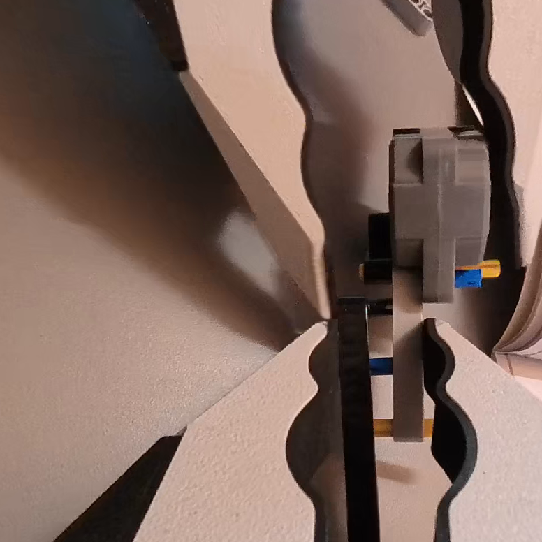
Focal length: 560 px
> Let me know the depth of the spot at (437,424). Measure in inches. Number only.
3.9
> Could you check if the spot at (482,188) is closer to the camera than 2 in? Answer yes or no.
no
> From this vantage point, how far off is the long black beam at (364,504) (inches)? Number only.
5.1
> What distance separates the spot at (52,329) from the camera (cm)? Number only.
14.9
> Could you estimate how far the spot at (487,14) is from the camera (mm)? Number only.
123
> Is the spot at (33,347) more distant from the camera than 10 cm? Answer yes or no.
yes
